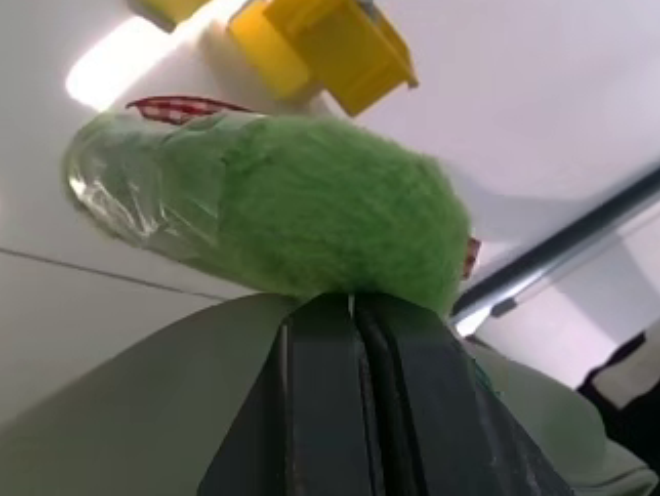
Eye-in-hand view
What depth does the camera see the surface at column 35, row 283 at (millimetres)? ~326 mm
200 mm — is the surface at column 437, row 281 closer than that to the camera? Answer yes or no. yes
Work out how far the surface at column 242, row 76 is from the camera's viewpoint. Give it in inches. ~31.3 in
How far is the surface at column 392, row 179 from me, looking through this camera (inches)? ~3.9 in
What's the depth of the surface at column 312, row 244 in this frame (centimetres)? ~9.8 cm
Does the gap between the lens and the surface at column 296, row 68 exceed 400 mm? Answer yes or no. yes
